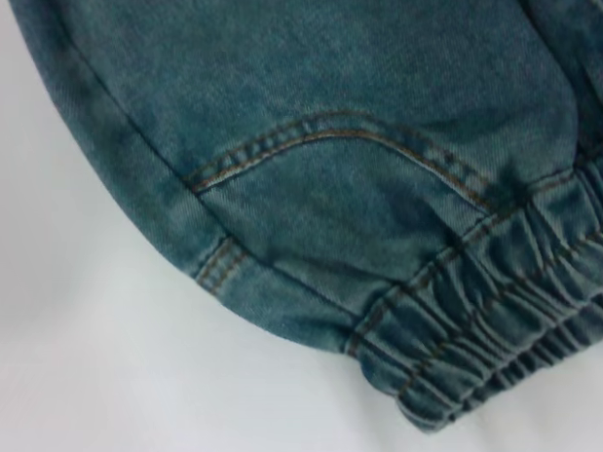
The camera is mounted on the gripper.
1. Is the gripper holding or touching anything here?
No gripper can be seen in the picture, so nothing is visibly being held or touched by it.
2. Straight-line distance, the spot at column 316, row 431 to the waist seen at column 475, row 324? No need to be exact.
7 cm
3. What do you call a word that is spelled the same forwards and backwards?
A word that reads the same in both directions is called a palindrome.
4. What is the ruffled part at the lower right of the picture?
It is a gathered, elasticated band on a piece of denim clothing.
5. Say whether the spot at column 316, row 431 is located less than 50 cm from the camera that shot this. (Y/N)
Y
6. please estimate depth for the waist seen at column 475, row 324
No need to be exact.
22 cm
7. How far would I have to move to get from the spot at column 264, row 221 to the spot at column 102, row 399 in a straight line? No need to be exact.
9 cm
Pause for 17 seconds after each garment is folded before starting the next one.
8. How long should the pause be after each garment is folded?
17 seconds
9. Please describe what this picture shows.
It shows part of a blue denim garment with brown stitching and a gathered elastic band, lying on a plain white surface.
